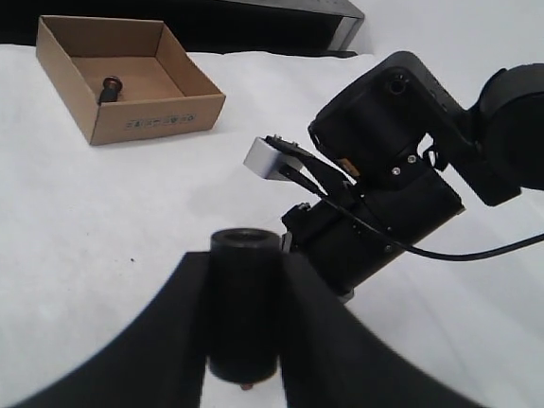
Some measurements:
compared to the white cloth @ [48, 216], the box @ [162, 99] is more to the right in this shot.
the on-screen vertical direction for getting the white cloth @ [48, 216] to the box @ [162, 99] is up
